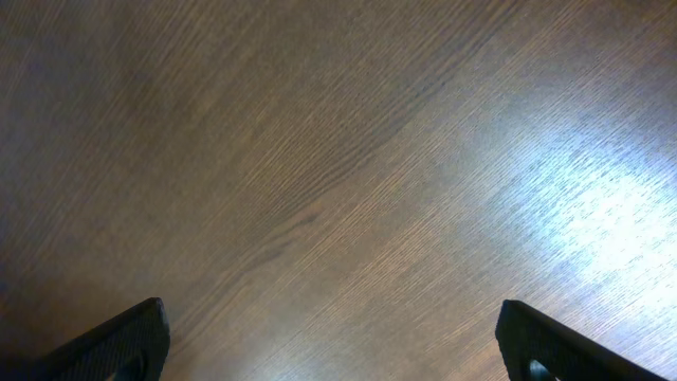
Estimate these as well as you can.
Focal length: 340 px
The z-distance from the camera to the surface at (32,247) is 35 cm.
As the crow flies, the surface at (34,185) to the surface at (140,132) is 13 cm.
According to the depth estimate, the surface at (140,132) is 31 cm from the camera.
